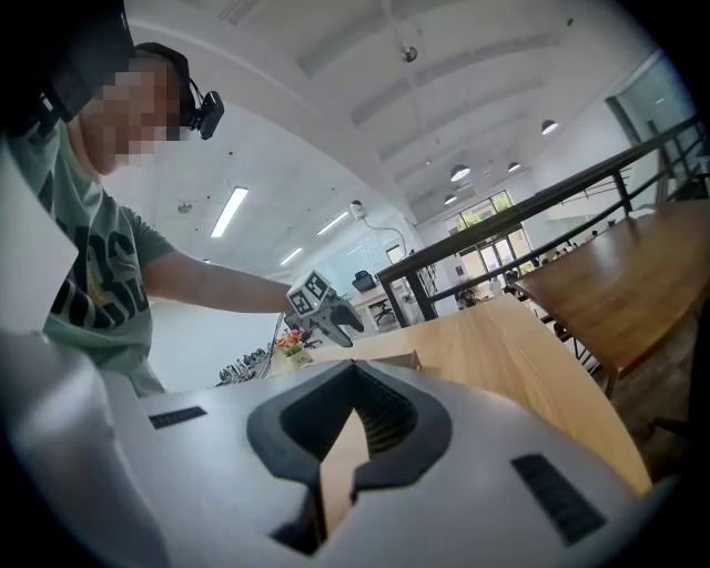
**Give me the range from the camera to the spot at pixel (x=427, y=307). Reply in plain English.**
Seen from the camera, the spot at pixel (x=427, y=307) lies at a depth of 84 centimetres.

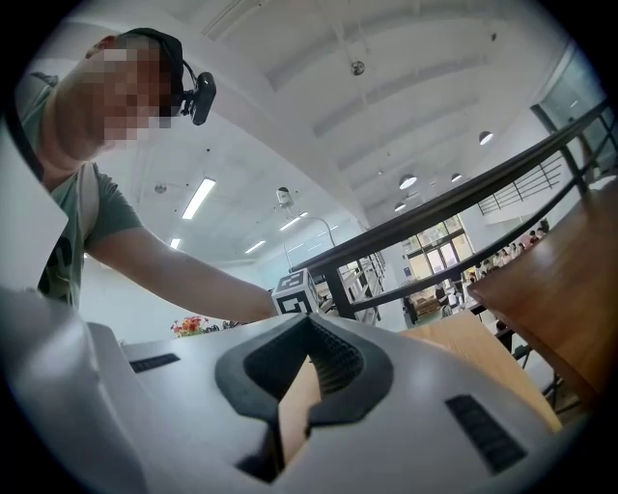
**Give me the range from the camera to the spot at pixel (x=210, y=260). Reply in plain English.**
Seen from the camera, the spot at pixel (x=210, y=260) lies at a depth of 525 centimetres.

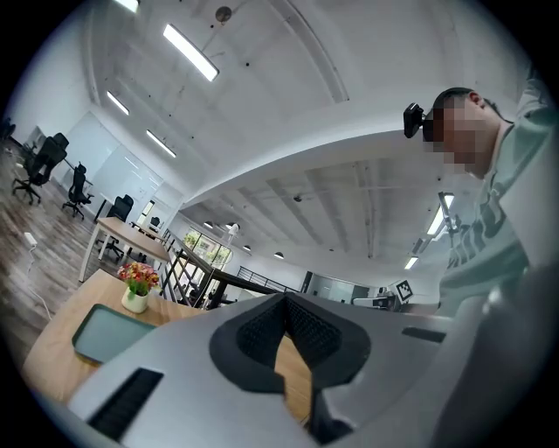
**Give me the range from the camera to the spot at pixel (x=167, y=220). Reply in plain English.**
Seen from the camera, the spot at pixel (x=167, y=220) lies at a depth of 386 centimetres.

